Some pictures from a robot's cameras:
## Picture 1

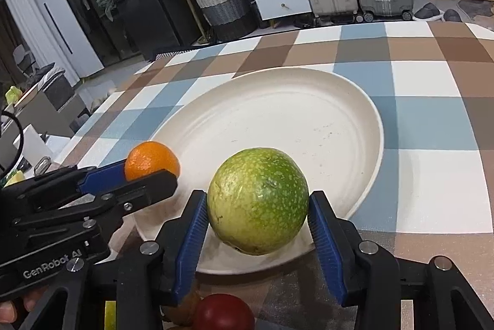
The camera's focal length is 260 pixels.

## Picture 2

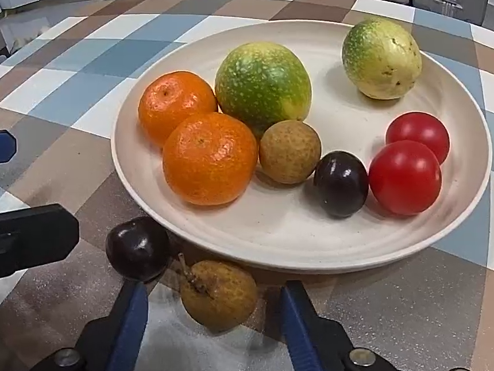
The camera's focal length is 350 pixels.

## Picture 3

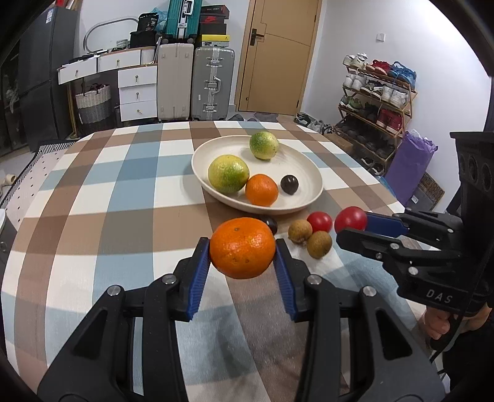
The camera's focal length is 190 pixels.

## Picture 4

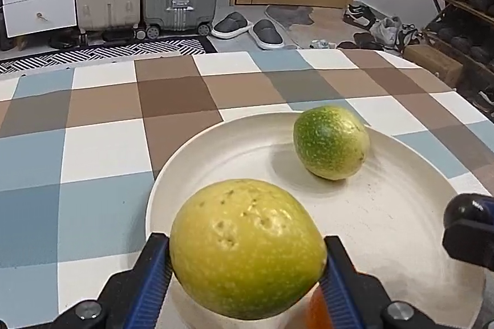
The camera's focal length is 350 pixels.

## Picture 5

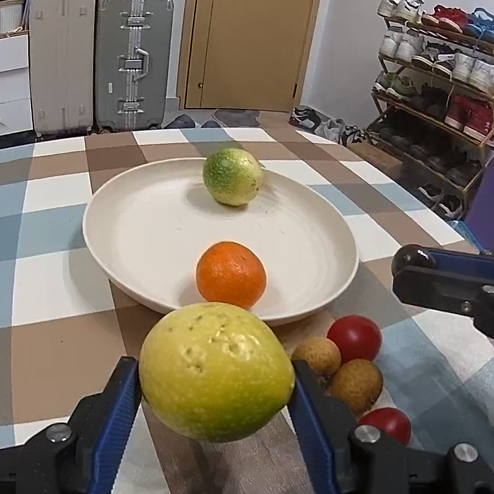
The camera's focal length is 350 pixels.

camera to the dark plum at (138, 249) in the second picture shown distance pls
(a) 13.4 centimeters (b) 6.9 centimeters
(a) 13.4 centimeters
